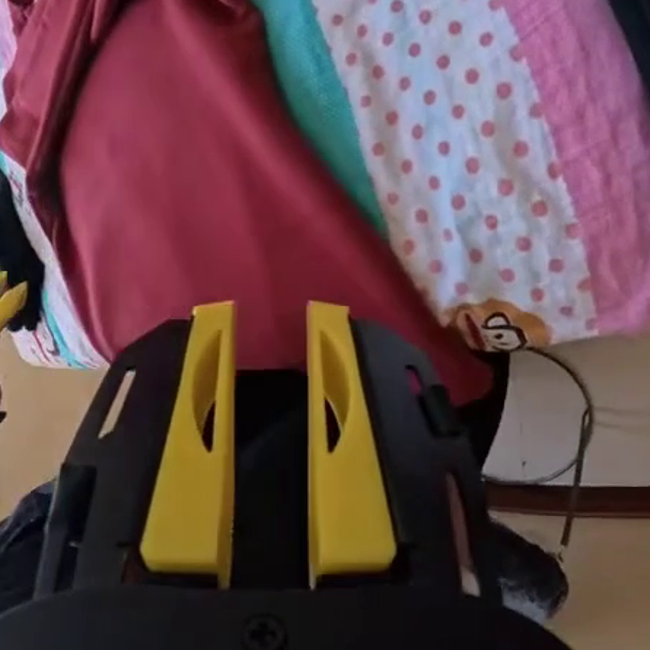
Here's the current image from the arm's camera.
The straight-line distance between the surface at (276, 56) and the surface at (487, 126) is 14 cm.
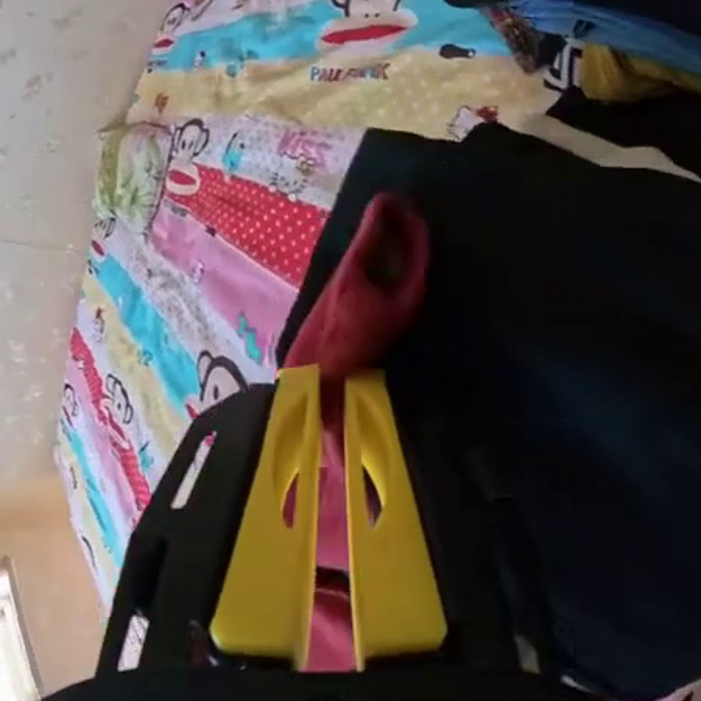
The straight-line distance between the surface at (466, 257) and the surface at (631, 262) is 6 cm.
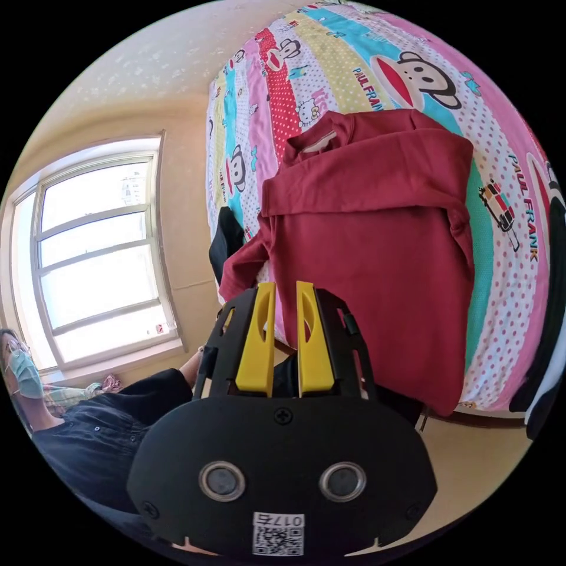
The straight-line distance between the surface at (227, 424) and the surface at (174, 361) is 145 cm.
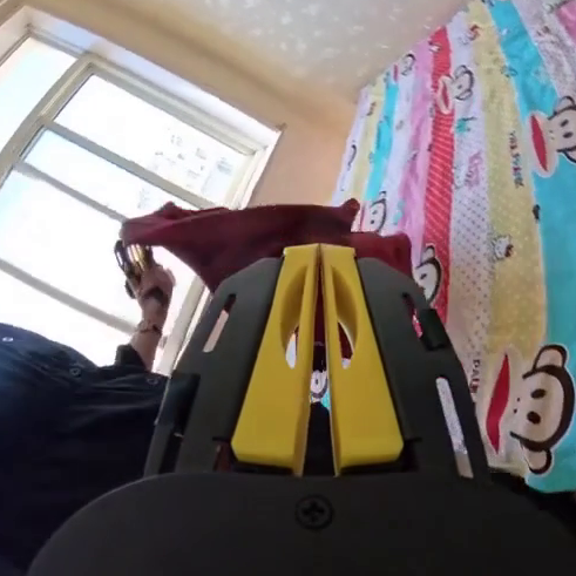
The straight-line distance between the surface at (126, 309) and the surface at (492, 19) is 196 cm.
